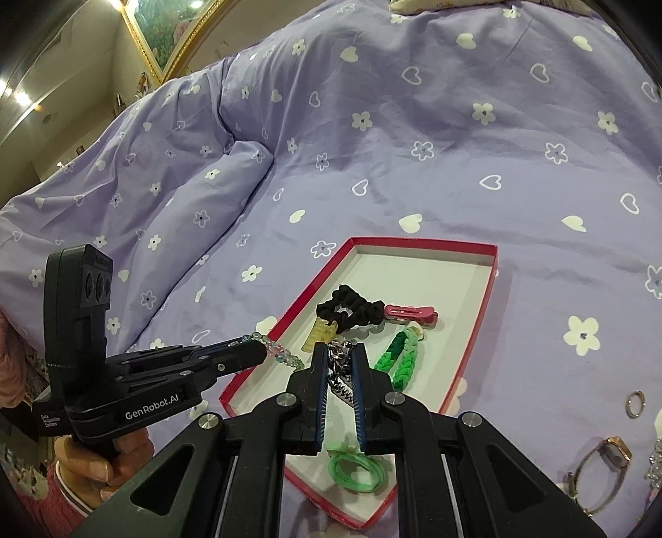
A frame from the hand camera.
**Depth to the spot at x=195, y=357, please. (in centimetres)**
16 centimetres

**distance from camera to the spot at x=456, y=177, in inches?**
14 inches

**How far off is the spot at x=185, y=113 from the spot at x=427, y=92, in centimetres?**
78 centimetres

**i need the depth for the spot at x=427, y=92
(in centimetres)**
33 centimetres

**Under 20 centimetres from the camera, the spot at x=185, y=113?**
nope

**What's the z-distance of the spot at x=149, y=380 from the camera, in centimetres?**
10 centimetres

